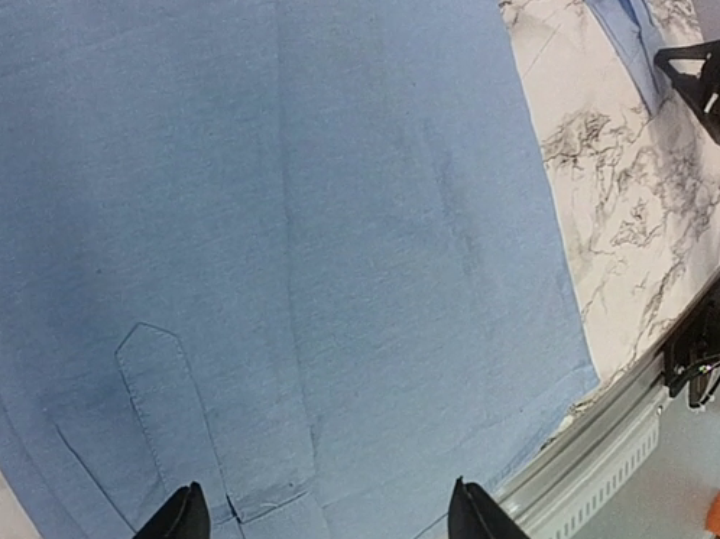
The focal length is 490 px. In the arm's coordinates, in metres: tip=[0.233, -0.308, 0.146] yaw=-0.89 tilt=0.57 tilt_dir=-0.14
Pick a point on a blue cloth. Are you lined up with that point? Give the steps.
Blue cloth: pixel (223, 190)
Where the gripper would land: (205, 363)
Offset right in the picture ≈ 0.011 m
Offset up in the picture ≈ 0.077 m
Picture right, in the arm's axes = (cos(yaw), sin(yaw)) = (cos(-0.89), sin(-0.89)) = (0.629, -0.777)
Picture up, in the arm's axes = (-sin(yaw), cos(yaw)) = (0.777, 0.629)
Move = offset right · picture right + offset up · picture up = 0.011 · (0.629, -0.777) + 0.077 · (0.777, 0.629) = (0.067, 0.040) m
Target = tip + move = (0.233, -0.308) + (0.067, 0.040) = (0.300, -0.268) m
Distance to move = √(0.067² + 0.040²) = 0.078 m
Lined up (within 0.02 m)? 0.078 ≥ 0.02, so no
